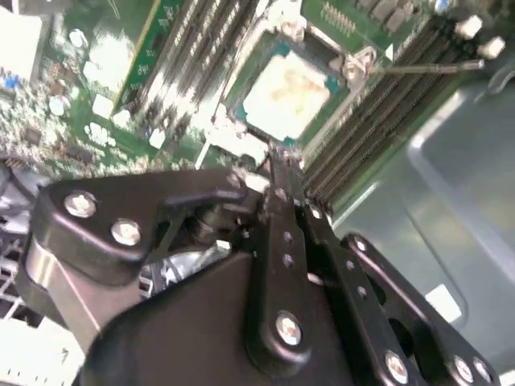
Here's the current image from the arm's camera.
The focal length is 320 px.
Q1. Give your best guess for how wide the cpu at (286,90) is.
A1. I'd say 4.3cm.

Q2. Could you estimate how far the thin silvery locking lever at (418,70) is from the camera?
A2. Somewhere near 19.4cm.

